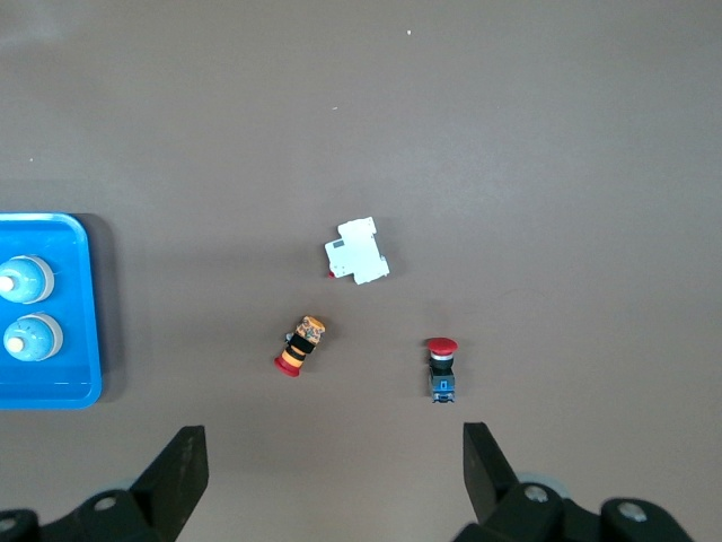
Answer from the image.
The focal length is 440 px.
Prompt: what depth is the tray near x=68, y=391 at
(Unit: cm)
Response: 59.7 centimetres

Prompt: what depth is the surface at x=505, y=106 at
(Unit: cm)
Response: 53.8 centimetres

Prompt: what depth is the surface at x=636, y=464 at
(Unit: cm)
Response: 60.1 centimetres

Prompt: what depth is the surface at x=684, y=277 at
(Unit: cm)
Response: 56.1 centimetres

